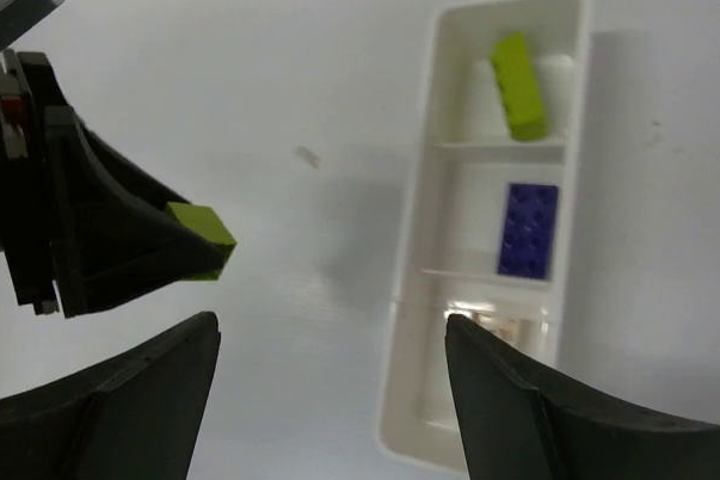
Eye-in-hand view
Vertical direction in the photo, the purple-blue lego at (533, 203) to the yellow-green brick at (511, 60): up.
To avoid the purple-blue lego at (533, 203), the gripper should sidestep left.
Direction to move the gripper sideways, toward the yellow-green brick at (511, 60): right.
